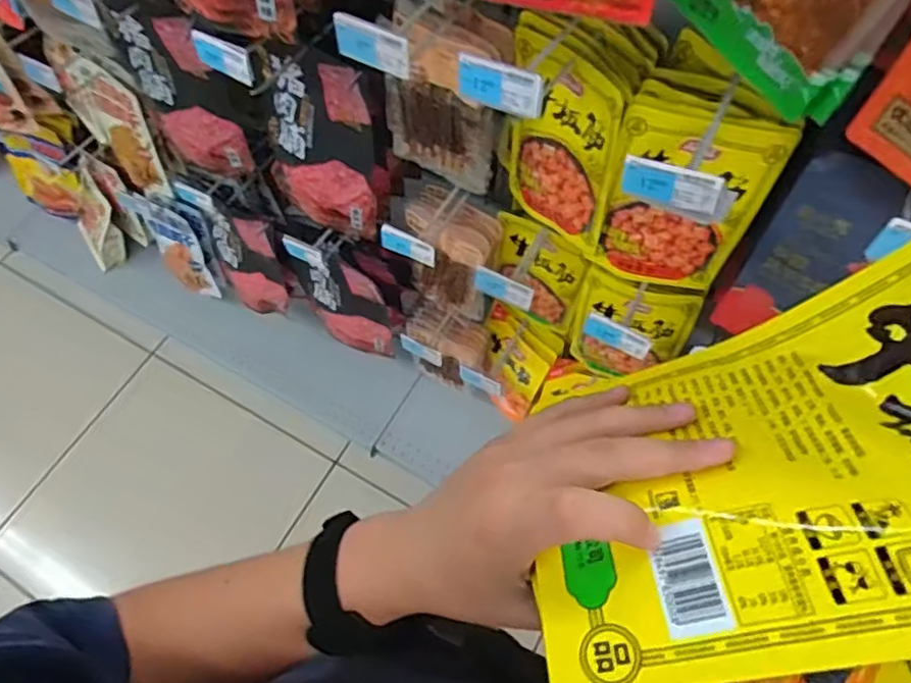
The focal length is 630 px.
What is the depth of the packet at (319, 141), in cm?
97.1
